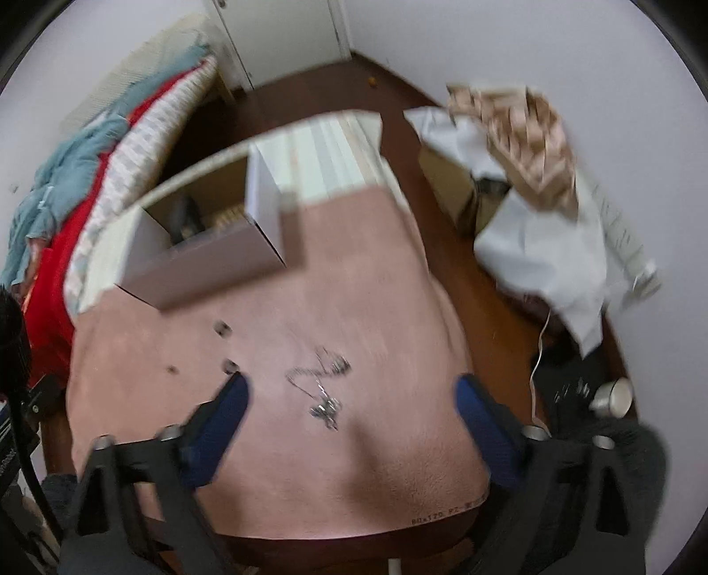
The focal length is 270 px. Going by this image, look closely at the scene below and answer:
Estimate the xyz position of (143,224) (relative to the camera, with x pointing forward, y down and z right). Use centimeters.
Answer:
(25.1, -9.2, -25.4)

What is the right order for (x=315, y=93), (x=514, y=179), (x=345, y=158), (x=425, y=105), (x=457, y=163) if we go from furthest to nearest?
(x=315, y=93) → (x=425, y=105) → (x=457, y=163) → (x=514, y=179) → (x=345, y=158)

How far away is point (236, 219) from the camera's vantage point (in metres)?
0.290

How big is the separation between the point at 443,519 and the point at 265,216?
0.286m

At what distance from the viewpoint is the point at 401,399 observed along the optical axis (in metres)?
0.188

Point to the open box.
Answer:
(199, 239)

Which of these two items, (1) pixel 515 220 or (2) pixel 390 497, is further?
(1) pixel 515 220

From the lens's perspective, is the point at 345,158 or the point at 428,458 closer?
the point at 428,458

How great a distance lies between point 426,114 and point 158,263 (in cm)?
82.9

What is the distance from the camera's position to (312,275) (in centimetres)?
24.3

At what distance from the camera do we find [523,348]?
22.30 inches

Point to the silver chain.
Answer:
(315, 381)

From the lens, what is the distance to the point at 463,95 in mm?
591

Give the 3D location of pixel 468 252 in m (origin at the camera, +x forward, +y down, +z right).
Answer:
(0.698, -0.132, 0.322)

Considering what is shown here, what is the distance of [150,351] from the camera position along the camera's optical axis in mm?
243

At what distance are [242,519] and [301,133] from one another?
0.477 m

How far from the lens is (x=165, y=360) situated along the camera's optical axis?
235 mm

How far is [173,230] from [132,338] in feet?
0.481

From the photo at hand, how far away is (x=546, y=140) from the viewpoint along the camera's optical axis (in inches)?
15.83
